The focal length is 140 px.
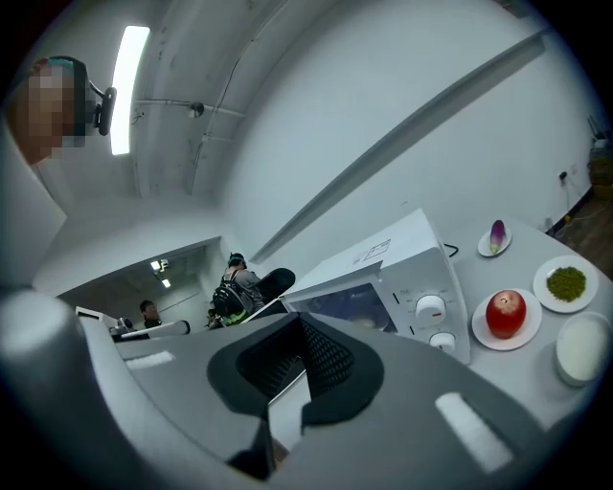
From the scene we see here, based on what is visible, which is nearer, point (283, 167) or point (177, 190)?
point (283, 167)

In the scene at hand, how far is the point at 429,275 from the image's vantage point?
14.0 cm

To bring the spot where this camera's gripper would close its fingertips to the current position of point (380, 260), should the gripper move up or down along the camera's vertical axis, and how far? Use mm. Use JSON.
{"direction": "up", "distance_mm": 26}

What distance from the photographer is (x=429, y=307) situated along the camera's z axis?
0.136m

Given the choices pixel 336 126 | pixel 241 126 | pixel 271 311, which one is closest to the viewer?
pixel 271 311

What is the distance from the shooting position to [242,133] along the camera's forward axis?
1.617 metres

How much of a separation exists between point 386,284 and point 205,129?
238.3cm

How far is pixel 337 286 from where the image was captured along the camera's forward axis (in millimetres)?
281

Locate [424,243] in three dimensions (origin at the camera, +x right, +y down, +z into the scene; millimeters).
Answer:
(146, 1, 147)

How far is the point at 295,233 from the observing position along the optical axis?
1.780m

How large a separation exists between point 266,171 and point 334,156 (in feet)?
2.805

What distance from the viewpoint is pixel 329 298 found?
0.567m

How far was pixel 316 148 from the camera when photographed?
1.169 meters

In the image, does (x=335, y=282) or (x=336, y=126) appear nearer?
(x=335, y=282)

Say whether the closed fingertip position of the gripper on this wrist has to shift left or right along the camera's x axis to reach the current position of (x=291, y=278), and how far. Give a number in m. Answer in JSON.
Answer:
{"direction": "left", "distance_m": 0.072}

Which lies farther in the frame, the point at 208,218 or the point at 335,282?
the point at 208,218

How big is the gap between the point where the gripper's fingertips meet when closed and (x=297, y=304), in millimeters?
355

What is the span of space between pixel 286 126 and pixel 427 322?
68.68 inches

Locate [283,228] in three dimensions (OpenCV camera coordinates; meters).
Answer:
(-0.253, -0.176, 1.708)

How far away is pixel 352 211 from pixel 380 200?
27.2 centimetres

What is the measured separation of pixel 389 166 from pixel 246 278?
5.559ft

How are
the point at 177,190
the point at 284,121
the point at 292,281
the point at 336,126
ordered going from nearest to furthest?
the point at 292,281
the point at 336,126
the point at 284,121
the point at 177,190

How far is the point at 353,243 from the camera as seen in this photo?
140.0 cm

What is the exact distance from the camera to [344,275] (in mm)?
258

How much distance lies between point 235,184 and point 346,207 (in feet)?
5.581

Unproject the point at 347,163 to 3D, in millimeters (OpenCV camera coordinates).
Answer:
(342, -650, 1066)

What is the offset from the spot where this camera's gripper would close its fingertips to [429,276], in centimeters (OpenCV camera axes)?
(15.6, -1.3, 3.3)
